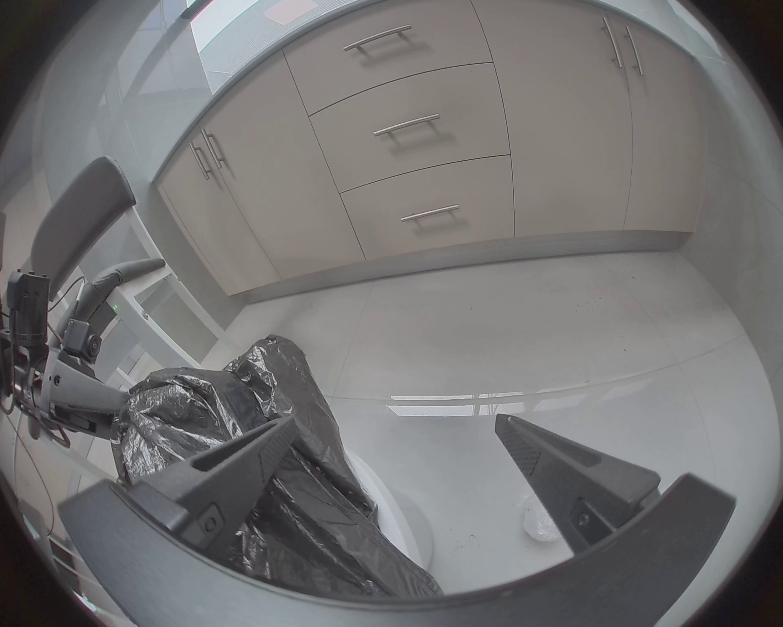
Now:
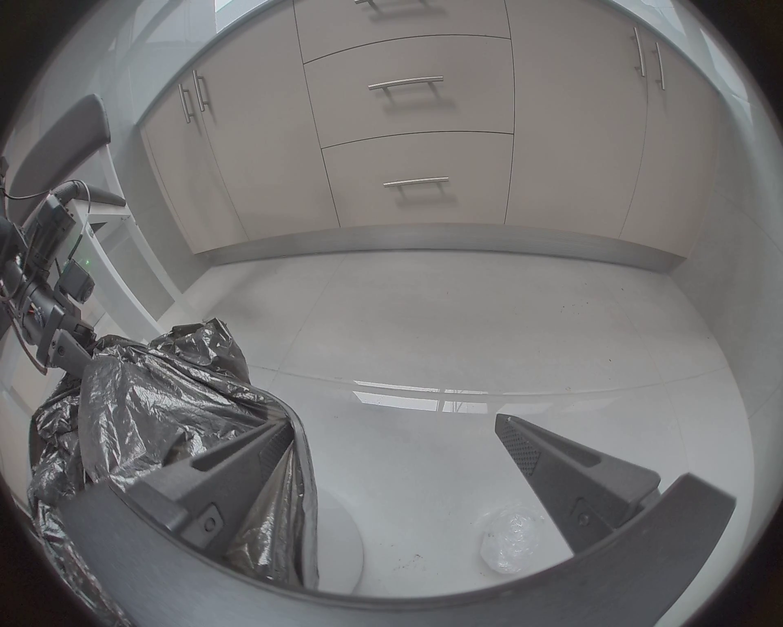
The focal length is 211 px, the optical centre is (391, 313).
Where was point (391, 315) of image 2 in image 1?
[424, 336]
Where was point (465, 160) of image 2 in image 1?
[470, 186]
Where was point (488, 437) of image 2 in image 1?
hidden
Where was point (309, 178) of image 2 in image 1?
[332, 220]
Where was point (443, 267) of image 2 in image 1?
[464, 283]
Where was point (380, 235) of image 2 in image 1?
[402, 261]
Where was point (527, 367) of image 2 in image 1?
[549, 368]
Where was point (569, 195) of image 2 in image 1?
[570, 199]
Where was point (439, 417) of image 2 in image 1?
[476, 420]
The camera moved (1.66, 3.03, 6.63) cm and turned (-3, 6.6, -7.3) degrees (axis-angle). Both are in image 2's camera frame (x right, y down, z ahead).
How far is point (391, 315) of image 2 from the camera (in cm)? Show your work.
Match in image 1: (424, 336)
Lens distortion: small
Without the rotation = (424, 336) rotated by (3, -6.6, 7.3) degrees = (397, 327)
Shift in y = 327 - 315 = 12 px
Pixels from centre = 327 - 313 = 14 px
Depth = (focal length × move down - pixels from centre × move ahead) / shift = (211 × 3.03 - 14 × 6.63) / 12 = (639.33 - 92.82) / 12 = 546.51 / 12 = 45.5 cm
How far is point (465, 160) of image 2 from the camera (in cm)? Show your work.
Match in image 1: (470, 186)
Lens distortion: too large to triangulate
Depth ≈ 39.8 cm
